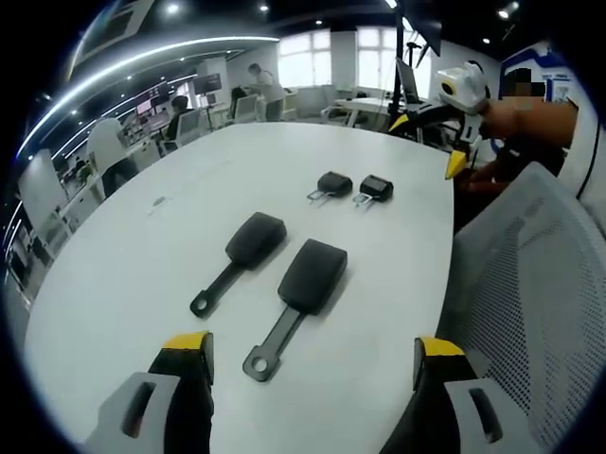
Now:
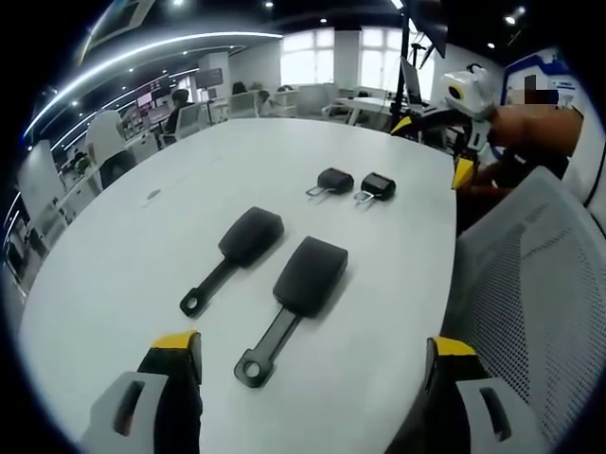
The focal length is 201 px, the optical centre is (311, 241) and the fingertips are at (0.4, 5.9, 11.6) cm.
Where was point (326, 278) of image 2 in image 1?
[327, 278]
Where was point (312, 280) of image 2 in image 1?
[314, 280]
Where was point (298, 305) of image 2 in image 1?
[302, 304]
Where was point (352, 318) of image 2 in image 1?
[353, 314]
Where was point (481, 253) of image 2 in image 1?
[480, 251]
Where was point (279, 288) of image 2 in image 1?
[284, 288]
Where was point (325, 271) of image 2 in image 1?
[326, 271]
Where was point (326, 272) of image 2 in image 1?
[327, 272]
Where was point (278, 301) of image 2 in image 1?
[283, 300]
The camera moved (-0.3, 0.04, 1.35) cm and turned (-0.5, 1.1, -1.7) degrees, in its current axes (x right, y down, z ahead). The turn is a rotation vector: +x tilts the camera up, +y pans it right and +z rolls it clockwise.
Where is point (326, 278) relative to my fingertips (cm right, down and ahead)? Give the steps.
Same point in image 1: (327, 278)
Lens distortion: small
Corrected for the turn = (327, 278) rotated by (0.5, -1.1, 1.7) degrees = (322, 277)
Disparity in x = 322 - 326 = -4 px, too small to triangulate
Depth by eye ≈ 17.8 cm
Right of the camera = (x - centre x) · depth / focal length = (326 - 311) · 17.8 / 201 = 1.3 cm
Down from the camera = (y - centre y) · depth / focal length = (278 - 241) · 17.8 / 201 = 3.3 cm
From the fingertips = (right, down, depth) - fingertips = (1.3, 3.3, 17.8) - (0.4, 5.9, 11.6) = (0.9, -2.6, 6.2) cm
Between the fingers? no
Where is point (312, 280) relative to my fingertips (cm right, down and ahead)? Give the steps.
Same point in image 1: (314, 280)
Lens distortion: small
Corrected for the turn = (314, 280) rotated by (0.5, -1.1, 1.7) degrees = (309, 278)
Disparity in x = 309 - 312 = -3 px, too small to triangulate
Depth by eye ≈ 17.7 cm
Right of the camera = (x - centre x) · depth / focal length = (312 - 311) · 17.7 / 201 = 0.1 cm
Down from the camera = (y - centre y) · depth / focal length = (280 - 241) · 17.7 / 201 = 3.4 cm
From the fingertips = (right, down, depth) - fingertips = (0.1, 3.4, 17.7) - (0.4, 5.9, 11.6) = (-0.3, -2.5, 6.1) cm
Between the fingers? no
